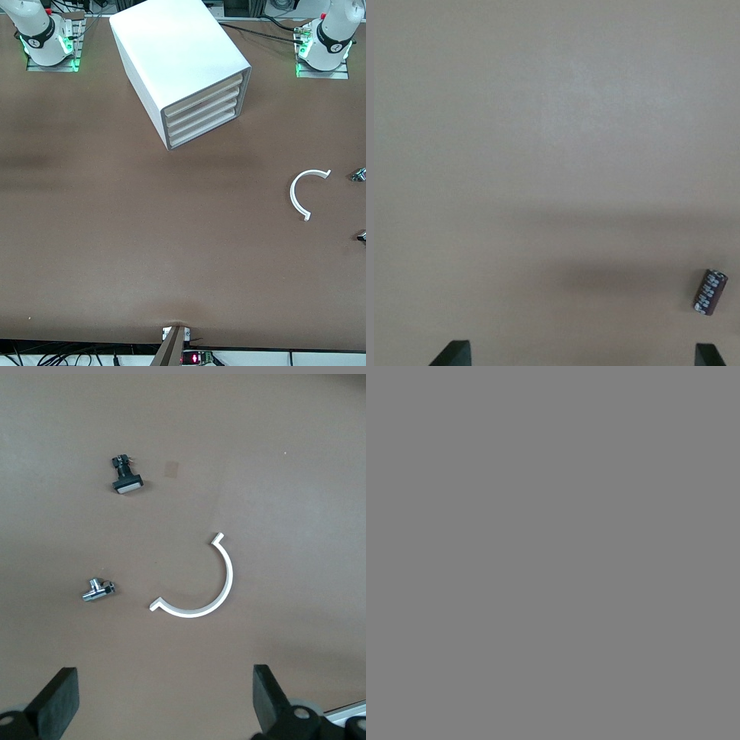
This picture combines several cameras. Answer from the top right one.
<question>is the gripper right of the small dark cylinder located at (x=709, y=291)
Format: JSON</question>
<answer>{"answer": false}</answer>
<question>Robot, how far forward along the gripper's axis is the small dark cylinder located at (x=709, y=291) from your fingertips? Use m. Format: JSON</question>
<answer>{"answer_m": 0.366}</answer>
